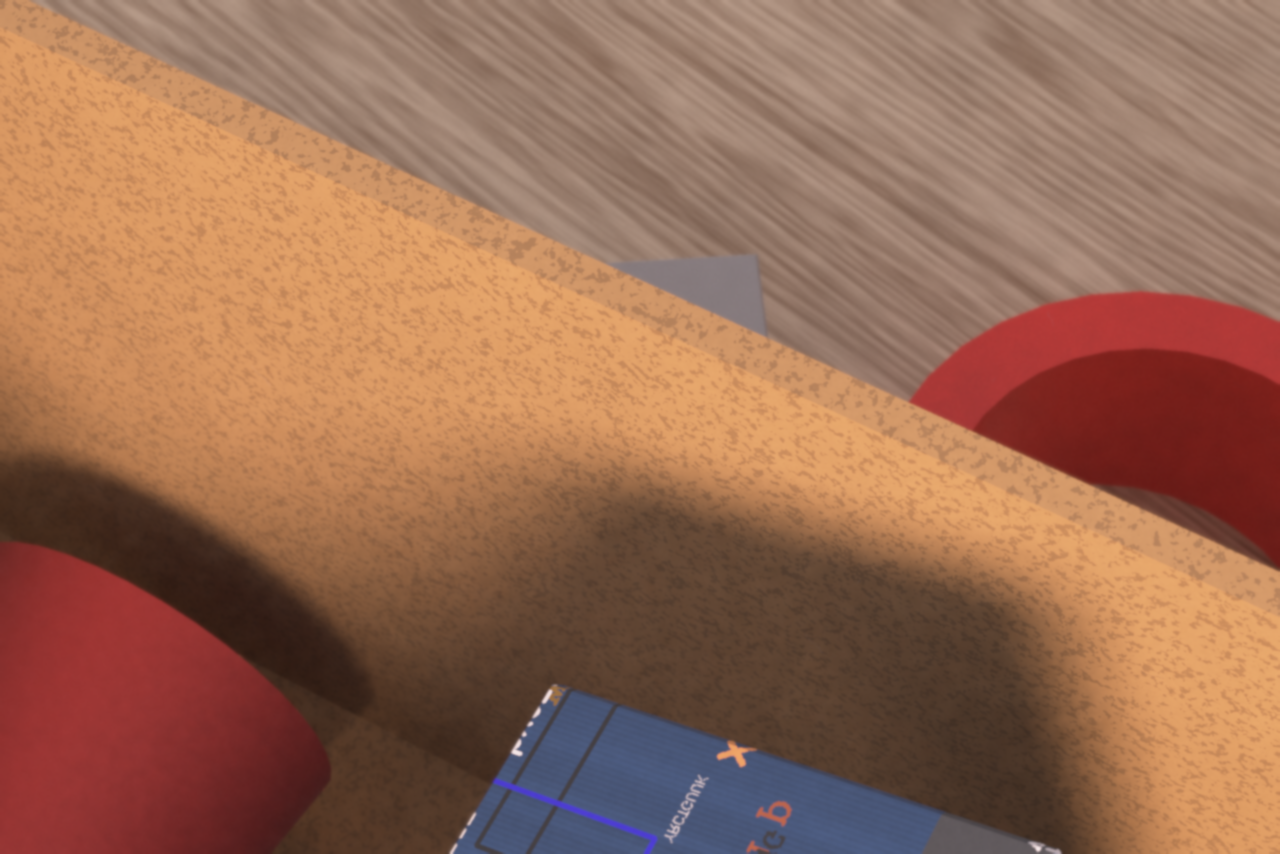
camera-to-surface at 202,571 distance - 16.8 inches
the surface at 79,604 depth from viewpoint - 15.0 inches
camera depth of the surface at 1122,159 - 20.2 inches
